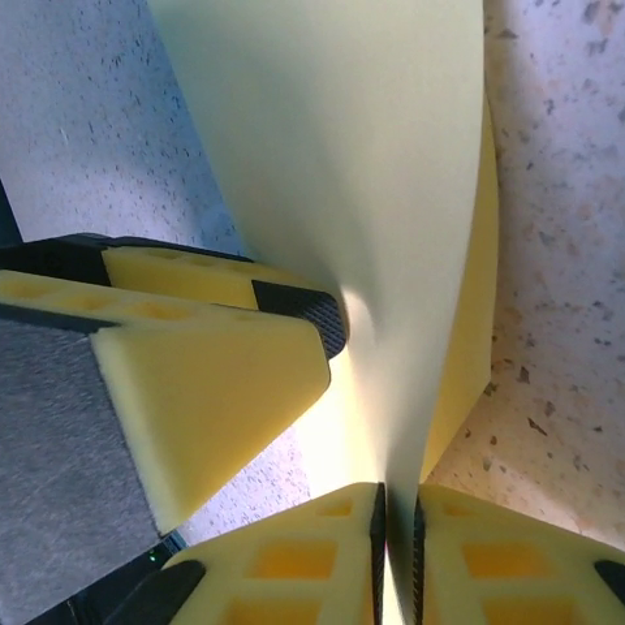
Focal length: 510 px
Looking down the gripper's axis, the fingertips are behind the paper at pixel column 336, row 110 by 4 cm.
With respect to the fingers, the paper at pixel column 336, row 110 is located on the left.
